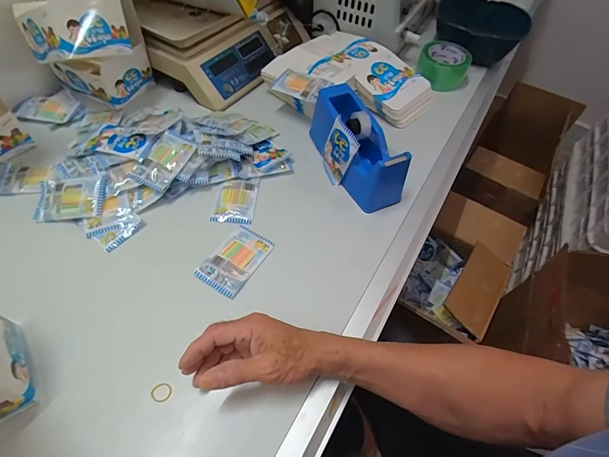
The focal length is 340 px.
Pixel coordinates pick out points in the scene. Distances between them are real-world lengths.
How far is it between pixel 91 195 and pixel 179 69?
11.71 inches

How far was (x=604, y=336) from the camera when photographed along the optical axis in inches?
39.39

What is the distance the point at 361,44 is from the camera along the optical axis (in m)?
0.738

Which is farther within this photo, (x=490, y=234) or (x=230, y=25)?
(x=490, y=234)

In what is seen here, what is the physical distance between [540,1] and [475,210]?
3.014ft

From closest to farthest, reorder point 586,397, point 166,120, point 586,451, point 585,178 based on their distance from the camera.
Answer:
point 586,451, point 586,397, point 166,120, point 585,178

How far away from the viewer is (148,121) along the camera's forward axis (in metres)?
0.578

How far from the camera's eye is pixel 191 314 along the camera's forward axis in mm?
538

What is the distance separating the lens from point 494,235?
101.4 centimetres

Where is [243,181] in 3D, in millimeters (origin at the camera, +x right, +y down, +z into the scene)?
(-99, -76, 554)

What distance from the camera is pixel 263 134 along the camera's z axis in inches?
23.87

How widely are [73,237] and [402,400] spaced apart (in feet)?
1.599

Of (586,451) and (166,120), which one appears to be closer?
(586,451)

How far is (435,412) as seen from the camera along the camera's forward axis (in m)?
0.352

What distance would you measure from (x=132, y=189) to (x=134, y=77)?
0.275 m

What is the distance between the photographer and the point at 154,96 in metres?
0.709

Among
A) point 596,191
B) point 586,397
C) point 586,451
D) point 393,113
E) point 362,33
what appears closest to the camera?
point 586,451

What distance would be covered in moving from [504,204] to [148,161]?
3.975 feet

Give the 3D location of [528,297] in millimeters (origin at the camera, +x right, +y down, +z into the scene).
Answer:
(605, 186, 923)

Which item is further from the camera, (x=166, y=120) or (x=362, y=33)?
(x=362, y=33)

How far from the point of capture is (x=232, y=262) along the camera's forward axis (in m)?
0.466

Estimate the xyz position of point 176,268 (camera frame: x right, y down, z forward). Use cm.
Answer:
(-20.2, 6.4, 54.2)

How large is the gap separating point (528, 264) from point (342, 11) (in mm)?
1010
